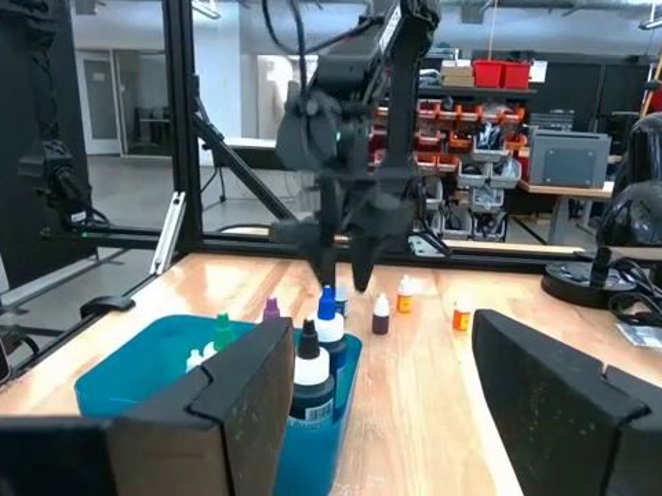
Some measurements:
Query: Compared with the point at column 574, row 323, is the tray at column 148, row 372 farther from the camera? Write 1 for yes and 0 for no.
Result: 0
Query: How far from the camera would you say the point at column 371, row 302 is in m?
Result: 0.62
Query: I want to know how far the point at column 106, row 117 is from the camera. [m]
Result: 4.75
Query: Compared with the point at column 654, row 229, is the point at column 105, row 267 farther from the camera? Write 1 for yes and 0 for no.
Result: 1
